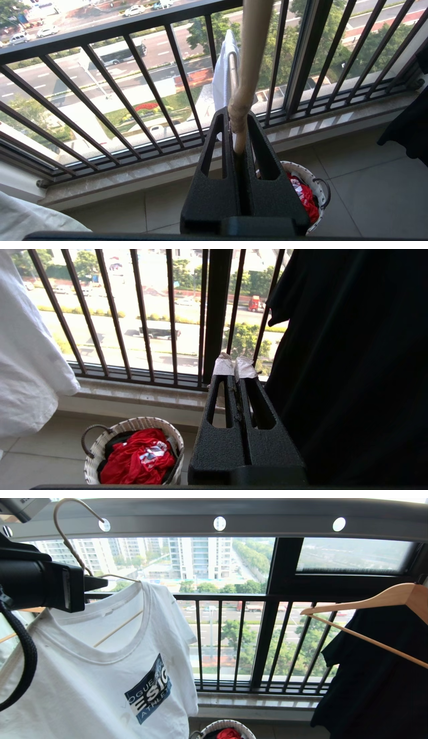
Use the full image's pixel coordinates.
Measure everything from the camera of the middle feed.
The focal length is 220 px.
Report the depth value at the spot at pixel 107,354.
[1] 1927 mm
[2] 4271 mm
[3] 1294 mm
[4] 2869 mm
[3] 1294 mm
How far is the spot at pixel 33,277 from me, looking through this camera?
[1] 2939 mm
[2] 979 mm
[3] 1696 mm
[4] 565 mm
[2] 979 mm
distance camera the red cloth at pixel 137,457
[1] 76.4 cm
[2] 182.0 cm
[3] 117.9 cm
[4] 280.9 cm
[1] 76.4 cm
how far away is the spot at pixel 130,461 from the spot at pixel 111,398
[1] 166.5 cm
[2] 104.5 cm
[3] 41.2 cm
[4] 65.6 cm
[4] 65.6 cm
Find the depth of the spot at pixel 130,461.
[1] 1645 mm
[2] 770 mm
[2] 770 mm
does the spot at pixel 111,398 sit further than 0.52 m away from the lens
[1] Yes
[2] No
[1] Yes
